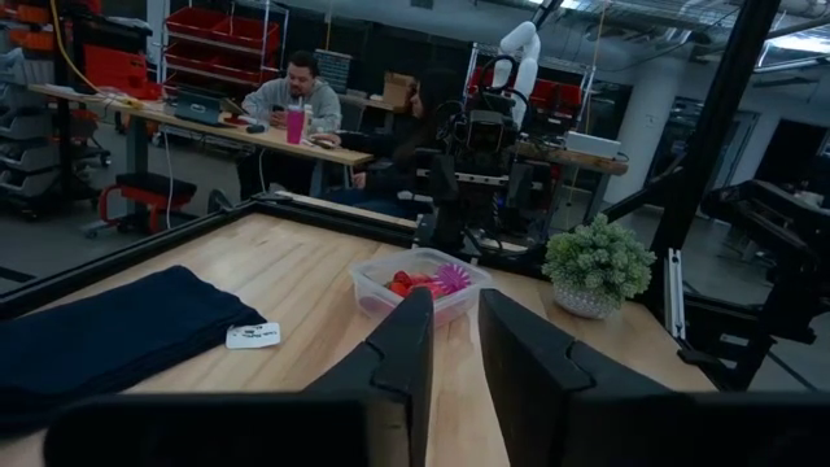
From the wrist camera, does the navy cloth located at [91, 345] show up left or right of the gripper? Left.
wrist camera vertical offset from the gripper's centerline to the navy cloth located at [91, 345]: Down 0.148 m.
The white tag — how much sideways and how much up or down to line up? Left 0.174 m, down 0.183 m.
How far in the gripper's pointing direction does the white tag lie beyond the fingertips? 0.267 m.
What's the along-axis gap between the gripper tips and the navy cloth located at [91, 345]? 0.198 m.
